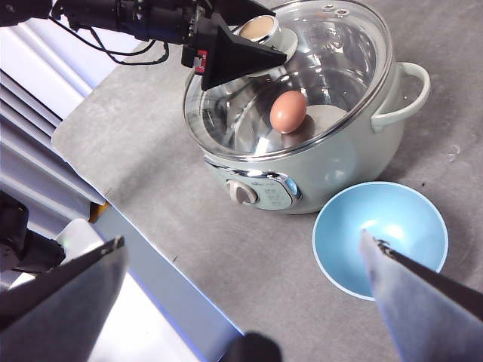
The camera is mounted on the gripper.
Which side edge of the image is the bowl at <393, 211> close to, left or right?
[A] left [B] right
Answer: [B]
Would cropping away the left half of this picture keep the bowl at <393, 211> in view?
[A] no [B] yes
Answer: [B]
